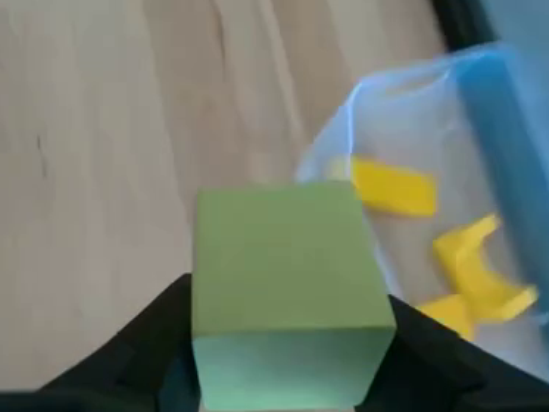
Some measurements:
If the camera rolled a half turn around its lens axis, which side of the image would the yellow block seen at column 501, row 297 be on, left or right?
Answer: left
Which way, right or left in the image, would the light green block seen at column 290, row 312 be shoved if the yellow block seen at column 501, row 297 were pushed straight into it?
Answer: left
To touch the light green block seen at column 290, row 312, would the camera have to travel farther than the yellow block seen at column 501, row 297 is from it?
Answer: no
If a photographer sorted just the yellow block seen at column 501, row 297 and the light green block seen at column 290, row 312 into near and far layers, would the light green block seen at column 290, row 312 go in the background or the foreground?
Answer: the foreground
